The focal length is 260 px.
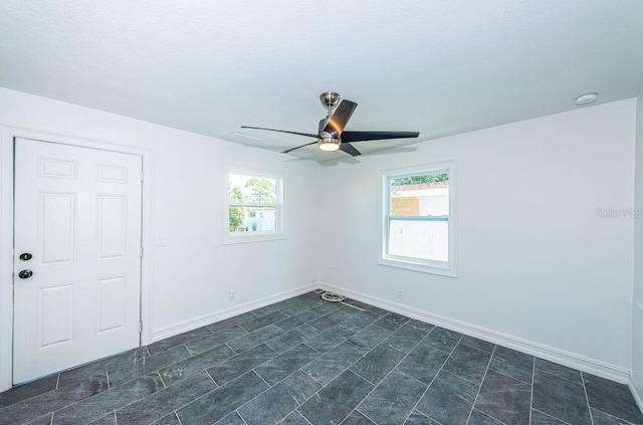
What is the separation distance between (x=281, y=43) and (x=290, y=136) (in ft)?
5.92

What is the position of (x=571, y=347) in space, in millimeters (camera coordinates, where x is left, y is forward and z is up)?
(-2465, 2543, -1329)

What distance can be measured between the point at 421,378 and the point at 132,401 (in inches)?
95.4

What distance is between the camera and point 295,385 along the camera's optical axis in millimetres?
2242

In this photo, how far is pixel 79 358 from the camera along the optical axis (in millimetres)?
2502

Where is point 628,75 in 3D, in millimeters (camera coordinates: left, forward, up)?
(-2252, 1890, 1002)

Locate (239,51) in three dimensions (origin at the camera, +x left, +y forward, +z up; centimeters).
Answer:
(52, 163, 102)

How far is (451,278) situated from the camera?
11.0 ft

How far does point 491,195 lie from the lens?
9.98 feet

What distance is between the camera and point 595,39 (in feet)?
4.90

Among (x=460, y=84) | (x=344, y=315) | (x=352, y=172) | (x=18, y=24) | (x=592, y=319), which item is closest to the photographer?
(x=18, y=24)

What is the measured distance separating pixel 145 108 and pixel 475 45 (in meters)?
2.84

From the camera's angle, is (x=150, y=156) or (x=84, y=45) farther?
(x=150, y=156)

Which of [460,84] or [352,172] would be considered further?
[352,172]

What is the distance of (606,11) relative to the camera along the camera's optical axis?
1.29 meters

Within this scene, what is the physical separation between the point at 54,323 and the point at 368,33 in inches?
139

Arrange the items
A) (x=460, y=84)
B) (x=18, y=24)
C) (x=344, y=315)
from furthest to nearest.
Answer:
(x=344, y=315) → (x=460, y=84) → (x=18, y=24)

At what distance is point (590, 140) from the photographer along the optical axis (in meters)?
2.45

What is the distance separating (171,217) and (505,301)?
13.3ft

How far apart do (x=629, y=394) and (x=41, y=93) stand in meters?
5.63

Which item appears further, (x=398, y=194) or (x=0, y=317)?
(x=398, y=194)

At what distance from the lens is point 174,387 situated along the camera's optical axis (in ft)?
7.19

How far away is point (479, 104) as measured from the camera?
2.41 m
